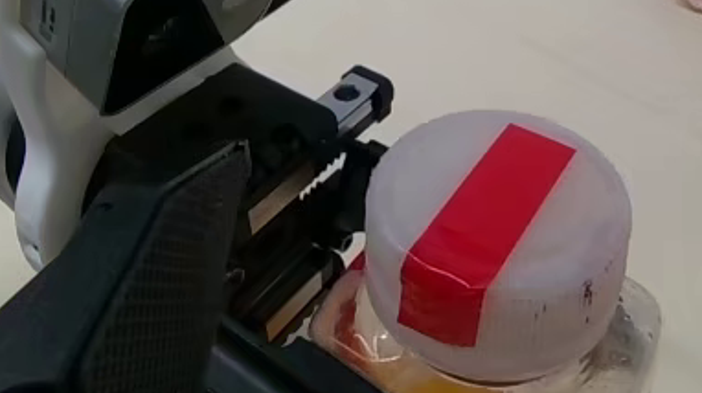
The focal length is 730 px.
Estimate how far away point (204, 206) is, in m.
0.086
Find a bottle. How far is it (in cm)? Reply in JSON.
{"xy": [495, 314], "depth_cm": 10.2}
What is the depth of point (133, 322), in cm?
6.5
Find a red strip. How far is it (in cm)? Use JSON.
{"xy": [475, 232], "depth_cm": 10.7}
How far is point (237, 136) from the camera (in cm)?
15.6
